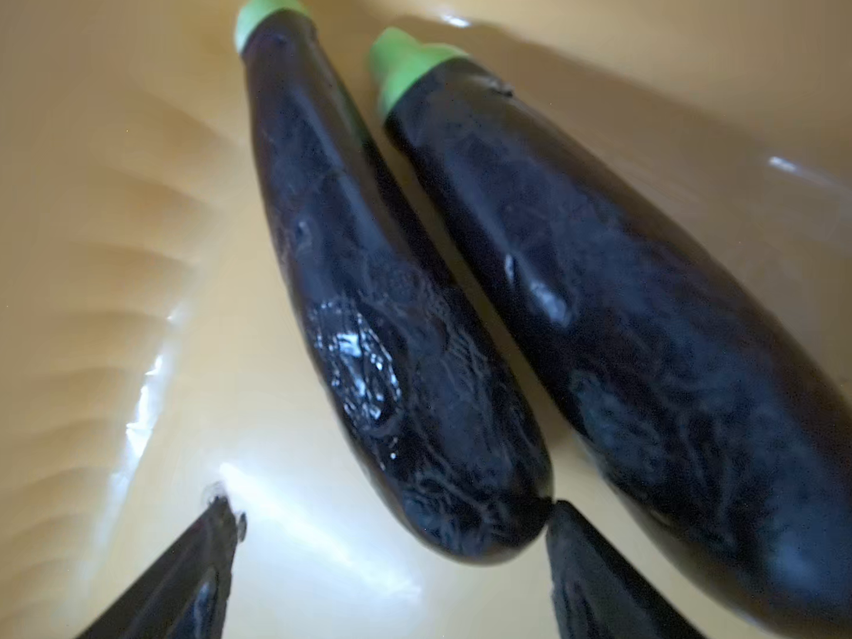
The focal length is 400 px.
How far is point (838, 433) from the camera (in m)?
0.062
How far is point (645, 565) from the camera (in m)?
0.107
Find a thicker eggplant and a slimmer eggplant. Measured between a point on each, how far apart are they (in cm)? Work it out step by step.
Thicker eggplant: pixel (667, 337), depth ≈ 6.8 cm
Slimmer eggplant: pixel (381, 307), depth ≈ 7.9 cm
Difference in the image plane ≈ 5.0 cm
Depth difference = 7.9 - 6.8 = 1.1 cm
Distance = sqrt(difference in the image plane^2 + depth difference^2) = sqrt(5.0^2 + 1.1^2) = 5.1 cm
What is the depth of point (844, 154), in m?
0.087
